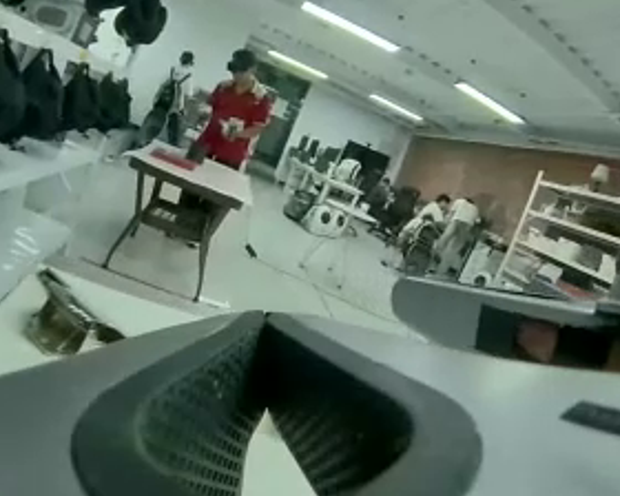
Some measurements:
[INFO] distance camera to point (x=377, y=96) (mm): 4622
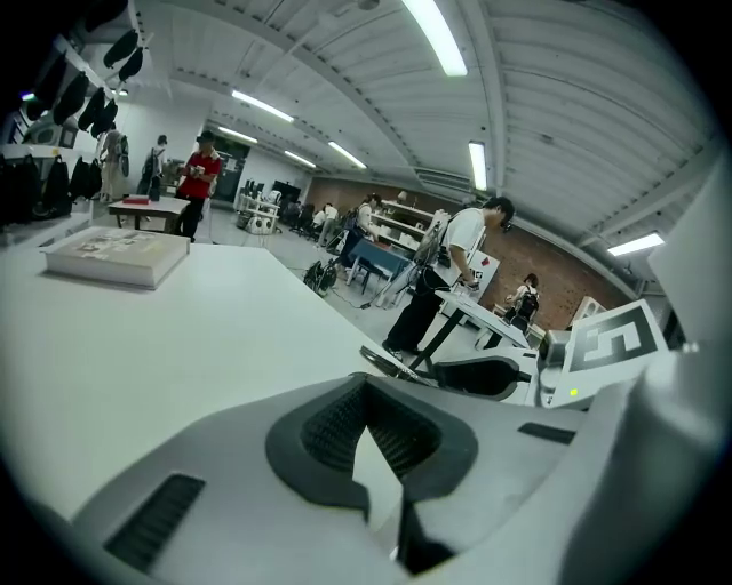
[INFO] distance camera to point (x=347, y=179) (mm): 4784
